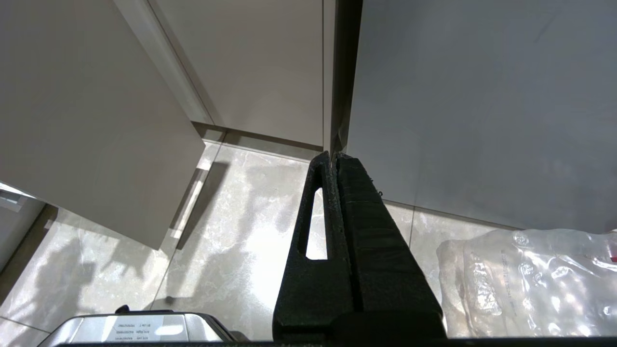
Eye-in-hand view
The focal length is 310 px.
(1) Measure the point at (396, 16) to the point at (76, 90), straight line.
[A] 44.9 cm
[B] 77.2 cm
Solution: [A]
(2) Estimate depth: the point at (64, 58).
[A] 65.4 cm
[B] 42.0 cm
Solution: [B]
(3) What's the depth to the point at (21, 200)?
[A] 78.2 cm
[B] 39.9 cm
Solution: [A]
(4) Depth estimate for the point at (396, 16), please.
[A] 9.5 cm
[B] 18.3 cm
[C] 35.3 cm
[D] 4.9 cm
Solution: [C]
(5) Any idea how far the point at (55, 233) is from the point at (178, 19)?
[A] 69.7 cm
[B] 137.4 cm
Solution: [A]
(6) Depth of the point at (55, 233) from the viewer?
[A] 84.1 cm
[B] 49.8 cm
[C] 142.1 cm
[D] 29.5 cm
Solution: [A]
